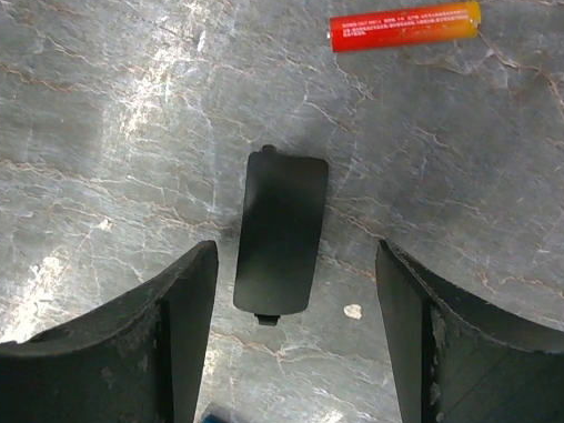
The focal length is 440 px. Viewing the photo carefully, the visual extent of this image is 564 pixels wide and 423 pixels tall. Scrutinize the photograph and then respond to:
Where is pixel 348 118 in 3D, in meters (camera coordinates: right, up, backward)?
(0.022, 0.031, -0.141)

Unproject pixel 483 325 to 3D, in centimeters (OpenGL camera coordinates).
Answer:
(3.7, -2.1, -7.8)

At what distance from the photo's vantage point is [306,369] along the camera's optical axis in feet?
0.579

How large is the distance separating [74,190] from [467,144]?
0.452 ft

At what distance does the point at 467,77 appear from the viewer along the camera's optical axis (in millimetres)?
132

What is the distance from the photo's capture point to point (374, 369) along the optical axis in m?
0.174

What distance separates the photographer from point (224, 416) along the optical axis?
7.44 inches

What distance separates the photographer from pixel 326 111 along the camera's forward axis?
0.461ft

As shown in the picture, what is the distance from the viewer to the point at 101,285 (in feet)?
0.563

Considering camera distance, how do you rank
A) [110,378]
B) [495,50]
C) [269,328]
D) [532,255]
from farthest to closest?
[269,328]
[532,255]
[495,50]
[110,378]

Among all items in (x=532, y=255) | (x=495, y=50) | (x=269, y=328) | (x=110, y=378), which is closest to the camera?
(x=110, y=378)

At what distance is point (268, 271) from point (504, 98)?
0.318 feet

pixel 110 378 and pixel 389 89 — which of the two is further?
pixel 389 89

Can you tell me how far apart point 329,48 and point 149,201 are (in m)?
0.082

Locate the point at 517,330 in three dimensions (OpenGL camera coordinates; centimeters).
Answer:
(4.1, -2.1, -7.4)

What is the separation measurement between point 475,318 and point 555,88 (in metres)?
0.091

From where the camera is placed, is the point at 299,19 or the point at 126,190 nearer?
the point at 299,19

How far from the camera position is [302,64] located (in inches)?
5.36

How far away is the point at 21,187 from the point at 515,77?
0.569 ft

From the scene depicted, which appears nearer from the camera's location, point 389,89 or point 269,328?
point 389,89

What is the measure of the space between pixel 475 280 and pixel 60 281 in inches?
6.22

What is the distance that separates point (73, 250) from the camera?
16.7 centimetres

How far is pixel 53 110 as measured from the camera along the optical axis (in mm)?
149
